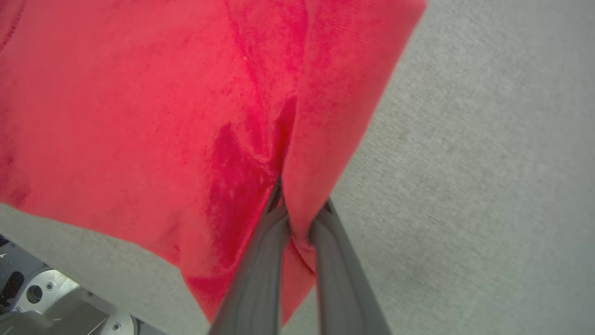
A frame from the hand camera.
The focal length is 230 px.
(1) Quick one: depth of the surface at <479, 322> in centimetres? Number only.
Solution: 15.9
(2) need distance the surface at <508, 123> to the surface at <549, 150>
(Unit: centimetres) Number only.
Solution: 4.5
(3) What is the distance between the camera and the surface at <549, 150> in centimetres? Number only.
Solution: 16.6
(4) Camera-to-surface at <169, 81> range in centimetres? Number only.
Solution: 14.1
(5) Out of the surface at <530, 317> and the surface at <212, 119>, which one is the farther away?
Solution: surface at <530, 317>
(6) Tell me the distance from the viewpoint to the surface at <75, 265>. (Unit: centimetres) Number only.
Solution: 14.2
